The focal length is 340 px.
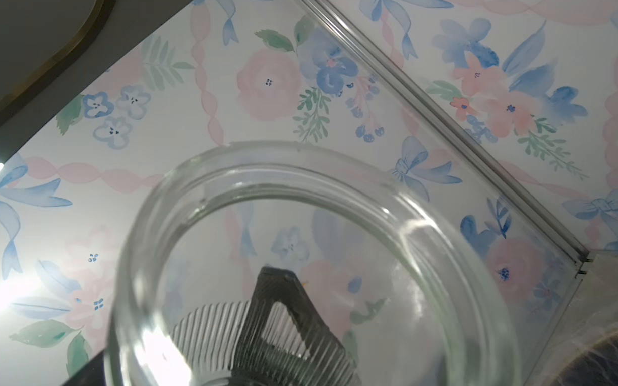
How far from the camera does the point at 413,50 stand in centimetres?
66.7

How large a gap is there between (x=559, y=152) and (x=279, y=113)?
0.517 m

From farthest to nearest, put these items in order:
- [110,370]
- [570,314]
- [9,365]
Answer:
[570,314] > [9,365] > [110,370]

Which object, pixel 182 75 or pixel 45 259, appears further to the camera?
pixel 182 75

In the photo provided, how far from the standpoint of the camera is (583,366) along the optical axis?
314 millimetres

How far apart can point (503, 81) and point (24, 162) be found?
2.732 ft

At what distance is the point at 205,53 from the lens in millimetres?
658

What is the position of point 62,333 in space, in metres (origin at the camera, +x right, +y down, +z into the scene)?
(-0.408, 0.216, 0.550)

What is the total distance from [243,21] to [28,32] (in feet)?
5.472

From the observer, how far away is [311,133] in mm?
691

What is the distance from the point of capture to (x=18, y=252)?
54.3 centimetres

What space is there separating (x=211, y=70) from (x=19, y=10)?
5.227 ft

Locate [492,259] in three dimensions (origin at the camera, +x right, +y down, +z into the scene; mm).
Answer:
(389, 131, 746)

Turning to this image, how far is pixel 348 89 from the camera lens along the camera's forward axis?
0.728 meters

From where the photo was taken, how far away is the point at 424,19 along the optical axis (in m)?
0.600

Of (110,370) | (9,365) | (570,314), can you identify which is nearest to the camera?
(110,370)

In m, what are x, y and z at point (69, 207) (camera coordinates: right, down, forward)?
(-0.412, 0.023, 0.562)

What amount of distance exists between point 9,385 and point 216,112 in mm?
539

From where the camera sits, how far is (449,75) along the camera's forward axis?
65.7 centimetres

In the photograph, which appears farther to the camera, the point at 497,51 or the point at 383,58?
the point at 383,58

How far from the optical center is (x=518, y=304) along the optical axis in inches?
29.28

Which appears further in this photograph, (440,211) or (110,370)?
(440,211)

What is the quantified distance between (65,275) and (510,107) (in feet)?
2.694
